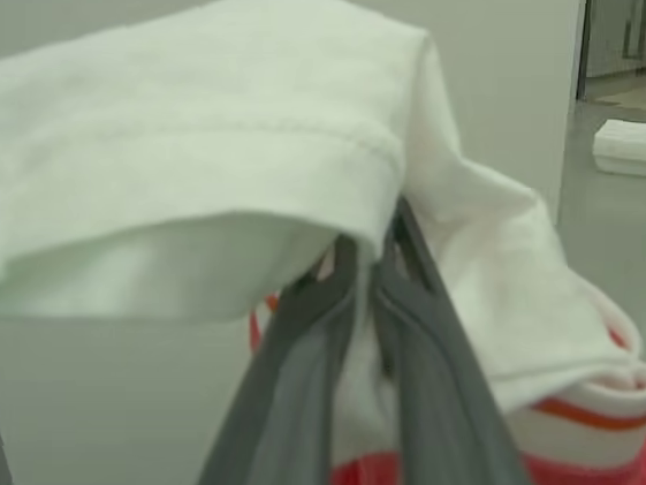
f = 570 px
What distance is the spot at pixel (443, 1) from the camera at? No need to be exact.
54 centimetres
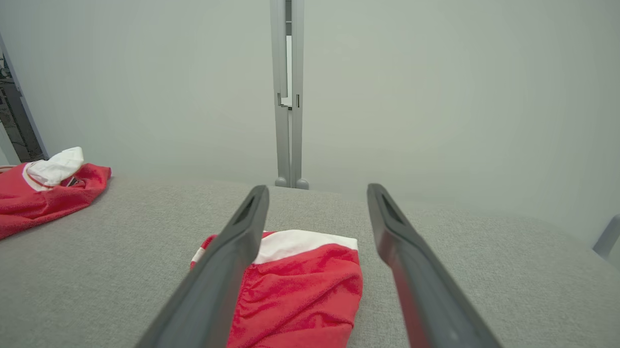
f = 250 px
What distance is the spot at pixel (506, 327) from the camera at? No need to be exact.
23 centimetres
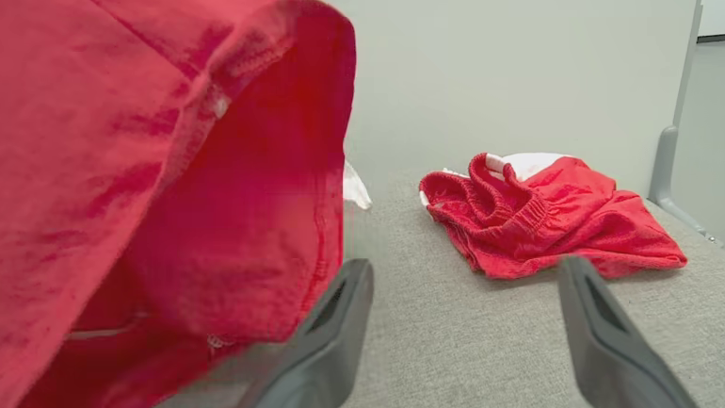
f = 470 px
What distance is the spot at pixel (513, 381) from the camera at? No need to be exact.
23 centimetres
